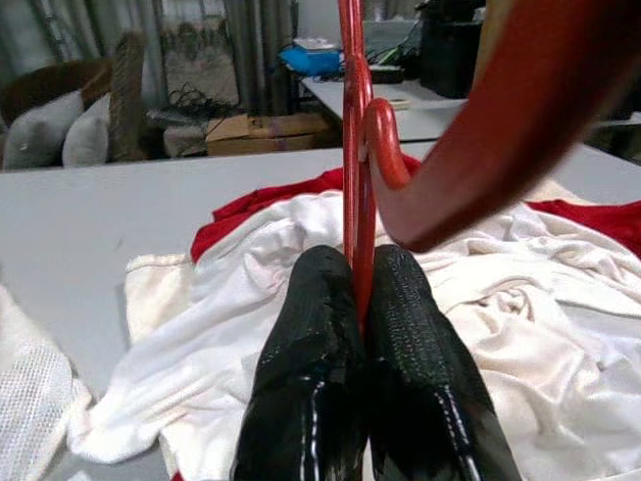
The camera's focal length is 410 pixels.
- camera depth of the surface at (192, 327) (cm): 28.1
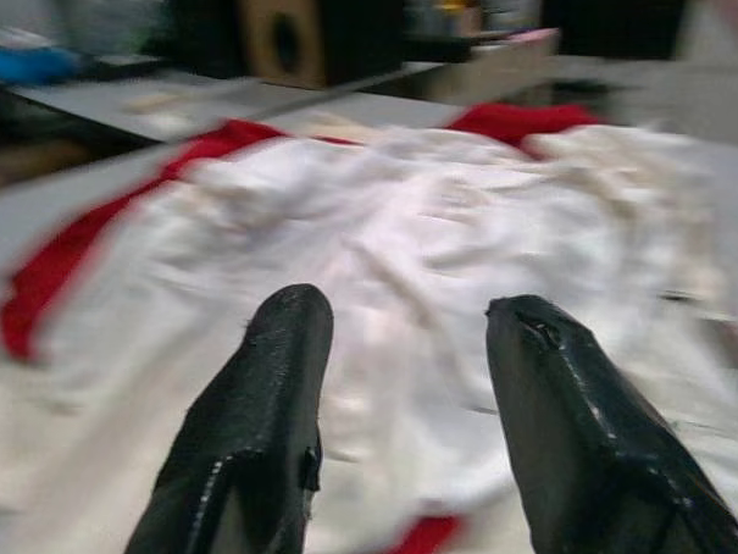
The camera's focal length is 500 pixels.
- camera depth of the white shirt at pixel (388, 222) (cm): 27.0
